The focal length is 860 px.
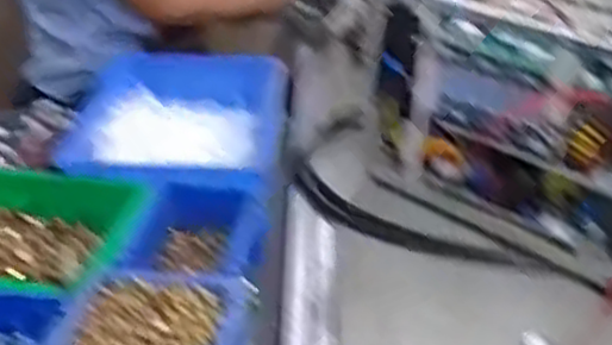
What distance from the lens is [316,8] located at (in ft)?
4.514

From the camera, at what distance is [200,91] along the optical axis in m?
1.031

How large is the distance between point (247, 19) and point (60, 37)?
1.004 feet

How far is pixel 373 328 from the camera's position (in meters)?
0.799

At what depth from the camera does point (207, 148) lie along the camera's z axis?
1001mm

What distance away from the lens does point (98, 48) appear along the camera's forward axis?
1407 mm

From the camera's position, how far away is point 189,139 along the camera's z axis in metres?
1.005

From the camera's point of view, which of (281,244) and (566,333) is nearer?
(566,333)

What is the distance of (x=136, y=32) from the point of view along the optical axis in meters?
1.379

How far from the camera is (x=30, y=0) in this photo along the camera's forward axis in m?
1.382

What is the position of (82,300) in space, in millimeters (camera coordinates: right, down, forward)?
(-171, 98, 667)

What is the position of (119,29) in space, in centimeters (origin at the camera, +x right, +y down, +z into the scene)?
(-29.8, -22.9, 137.5)

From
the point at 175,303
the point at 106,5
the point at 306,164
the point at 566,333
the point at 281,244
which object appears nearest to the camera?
the point at 175,303

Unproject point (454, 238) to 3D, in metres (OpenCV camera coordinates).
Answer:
(0.155, 0.069, 0.902)

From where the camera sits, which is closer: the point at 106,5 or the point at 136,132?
the point at 136,132

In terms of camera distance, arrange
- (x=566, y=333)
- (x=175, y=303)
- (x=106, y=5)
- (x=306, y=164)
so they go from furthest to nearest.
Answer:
(x=106, y=5) → (x=306, y=164) → (x=566, y=333) → (x=175, y=303)

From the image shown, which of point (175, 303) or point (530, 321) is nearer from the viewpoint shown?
point (175, 303)

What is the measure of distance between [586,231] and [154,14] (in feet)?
2.471

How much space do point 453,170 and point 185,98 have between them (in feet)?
1.109

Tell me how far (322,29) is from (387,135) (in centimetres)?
43.0

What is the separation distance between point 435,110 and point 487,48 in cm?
8.6

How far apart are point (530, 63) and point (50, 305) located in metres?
0.497

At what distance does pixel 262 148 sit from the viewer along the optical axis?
0.990 m
